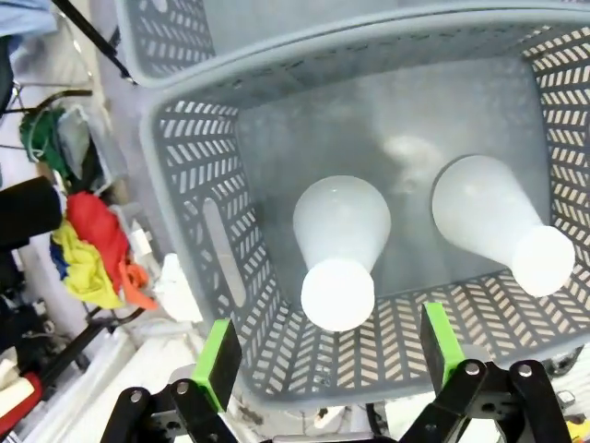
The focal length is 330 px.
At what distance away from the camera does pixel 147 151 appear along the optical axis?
0.584ft

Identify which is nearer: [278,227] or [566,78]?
[566,78]

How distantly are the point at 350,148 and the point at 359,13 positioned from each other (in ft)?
0.39

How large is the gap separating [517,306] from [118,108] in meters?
1.46

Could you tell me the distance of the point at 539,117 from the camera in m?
0.24

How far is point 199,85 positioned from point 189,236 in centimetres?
9.1

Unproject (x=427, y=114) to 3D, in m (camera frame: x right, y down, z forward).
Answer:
(0.109, -0.094, 0.258)

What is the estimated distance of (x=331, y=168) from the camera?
0.937 feet

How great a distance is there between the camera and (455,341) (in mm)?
100

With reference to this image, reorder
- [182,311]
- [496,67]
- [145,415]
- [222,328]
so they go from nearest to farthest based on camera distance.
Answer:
1. [145,415]
2. [222,328]
3. [496,67]
4. [182,311]

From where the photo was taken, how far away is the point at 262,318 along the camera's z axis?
27.4cm

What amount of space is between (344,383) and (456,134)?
0.22 meters

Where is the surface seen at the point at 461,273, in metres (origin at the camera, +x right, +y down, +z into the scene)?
(0.158, 0.045, 0.296)

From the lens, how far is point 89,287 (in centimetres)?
118.4

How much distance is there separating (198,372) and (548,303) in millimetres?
270

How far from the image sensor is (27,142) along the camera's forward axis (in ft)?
3.62

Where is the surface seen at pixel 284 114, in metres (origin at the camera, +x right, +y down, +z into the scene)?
(-0.011, -0.097, 0.278)

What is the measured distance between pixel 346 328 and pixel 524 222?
121mm

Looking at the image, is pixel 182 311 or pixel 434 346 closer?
pixel 434 346

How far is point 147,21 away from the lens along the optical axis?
173mm

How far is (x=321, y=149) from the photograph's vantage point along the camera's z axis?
11.10 inches

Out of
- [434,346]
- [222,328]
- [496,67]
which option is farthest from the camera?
[496,67]

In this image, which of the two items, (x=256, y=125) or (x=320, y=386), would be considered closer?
(x=320, y=386)
